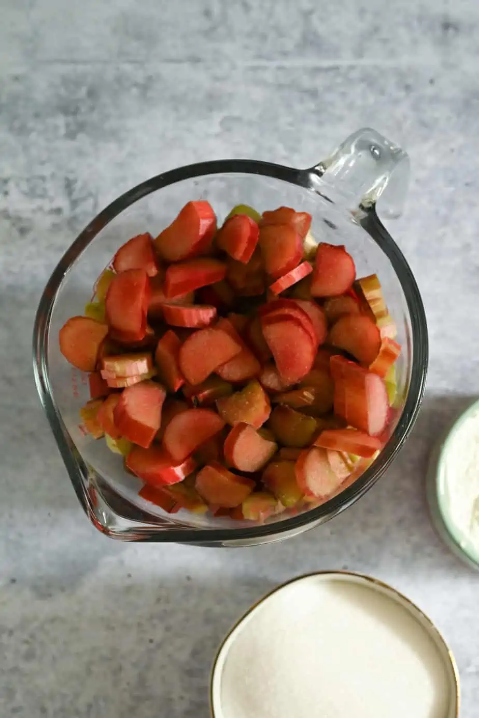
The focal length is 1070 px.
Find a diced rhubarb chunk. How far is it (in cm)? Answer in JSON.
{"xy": [359, 396], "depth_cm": 39.5}
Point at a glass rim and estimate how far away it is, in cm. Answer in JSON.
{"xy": [280, 524], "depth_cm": 39.9}
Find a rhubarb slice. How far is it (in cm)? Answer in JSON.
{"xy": [128, 303], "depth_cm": 40.0}
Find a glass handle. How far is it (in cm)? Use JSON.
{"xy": [366, 172], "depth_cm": 42.2}
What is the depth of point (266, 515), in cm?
40.7
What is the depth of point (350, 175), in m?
0.423
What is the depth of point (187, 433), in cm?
40.4
